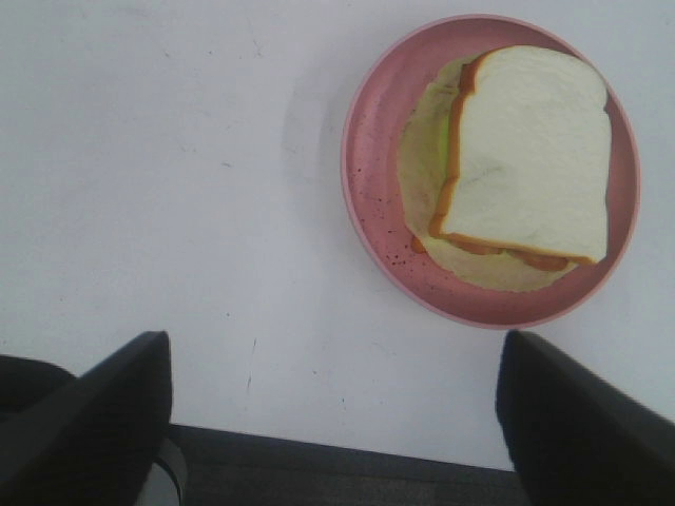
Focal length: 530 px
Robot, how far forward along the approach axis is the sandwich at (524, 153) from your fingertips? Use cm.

21.9 cm

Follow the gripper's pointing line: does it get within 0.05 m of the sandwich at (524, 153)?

No

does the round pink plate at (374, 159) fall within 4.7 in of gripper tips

No

